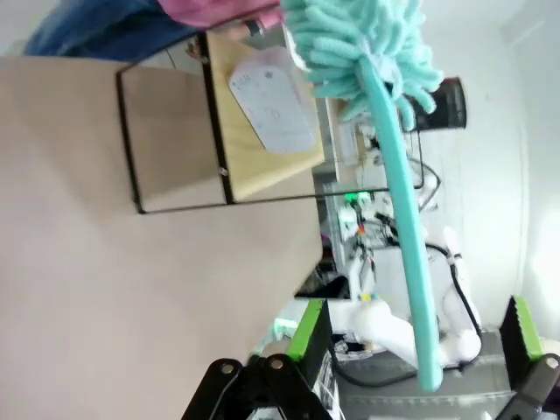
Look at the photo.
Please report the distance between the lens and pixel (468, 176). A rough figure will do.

About 3345 mm.

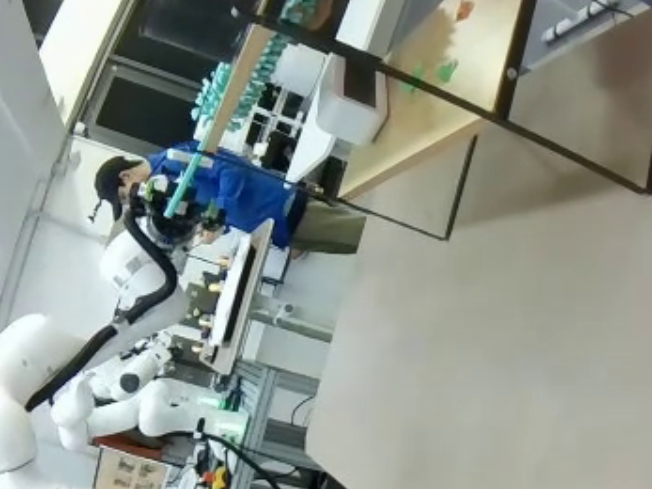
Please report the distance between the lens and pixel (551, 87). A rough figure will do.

About 738 mm.

